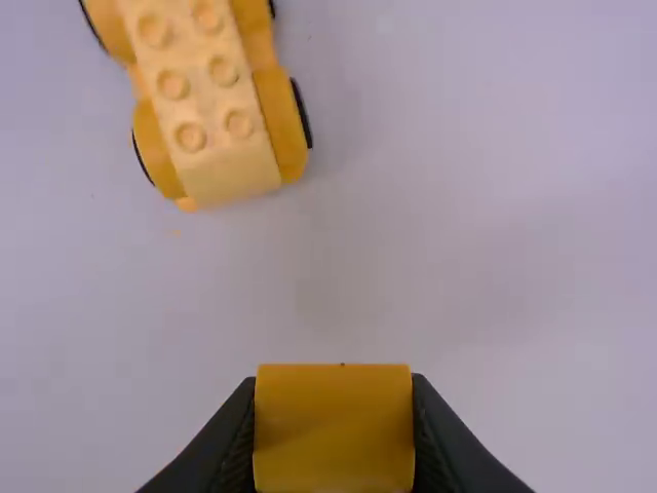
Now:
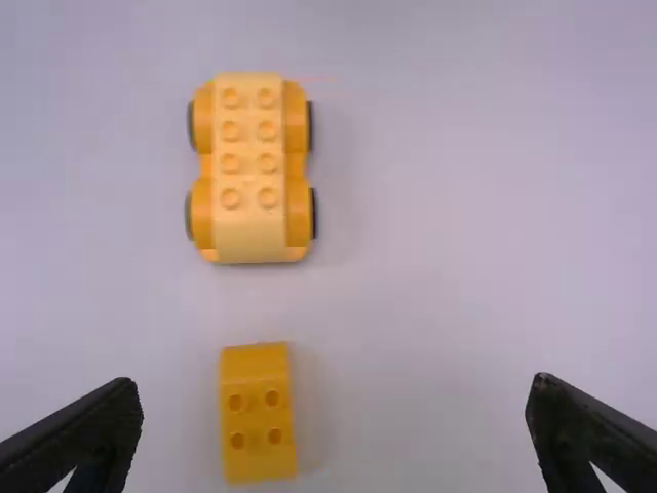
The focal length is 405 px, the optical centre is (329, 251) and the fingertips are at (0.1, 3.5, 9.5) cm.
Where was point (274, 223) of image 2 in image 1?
[257, 155]
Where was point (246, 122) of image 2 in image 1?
[173, 10]
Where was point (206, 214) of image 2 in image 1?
[164, 161]
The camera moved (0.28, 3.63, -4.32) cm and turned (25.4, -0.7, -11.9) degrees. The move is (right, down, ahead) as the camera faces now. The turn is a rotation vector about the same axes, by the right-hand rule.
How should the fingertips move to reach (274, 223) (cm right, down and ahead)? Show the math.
In image 1: (257, 155)
Lens distortion: small
Without the rotation = (257, 155) rotated by (-25.4, 0.7, 11.9) degrees = (265, 324)
Shift in y = 324 - 223 = 101 px
Pixels from centre = 324 - 251 = 73 px
Depth = (focal length * move down - pixels from centre * move ahead) / shift = (405 * 3.63 - 73 * (-4.32)) / 101 = (1470.15 - (-315.36)) / 101 = 1785.51 / 101 = 17.7 cm
Right of the camera = (x - centre x) * depth / focal length = (274 - 329) * 17.7 / 405 = -2.4 cm
Down from the camera = (y - centre y) * depth / focal length = (223 - 251) * 17.7 / 405 = -1.2 cm
Offset = (right, down, depth) - fingertips = (-2.4, -1.2, 17.7) - (0.1, 3.5, 9.5) = (-2.5, -4.7, 8.2) cm
Would the fingertips close on that exact spot? no
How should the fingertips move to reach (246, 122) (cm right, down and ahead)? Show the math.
In image 1: (173, 10)
Lens distortion: small
Without the rotation = (173, 10) rotated by (-25.4, 0.7, 11.9) degrees = (229, 191)
Shift in y = 191 - 122 = 69 px
Pixels from centre = 191 - 251 = -60 px
Depth = (focal length * move down - pixels from centre * move ahead) / shift = (405 * 3.63 - (-60) * (-4.32)) / 69 = (1470.15 - 259.2) / 69 = 1210.95 / 69 = 17.6 cm
Right of the camera = (x - centre x) * depth / focal length = (246 - 329) * 17.6 / 405 = -3.6 cm
Down from the camera = (y - centre y) * depth / focal length = (122 - 251) * 17.6 / 405 = -5.6 cm
Offset = (right, down, depth) - fingertips = (-3.6, -5.6, 17.6) - (0.1, 3.5, 9.5) = (-3.7, -9.1, 8.1) cm
Would the fingertips close on that exact spot? no
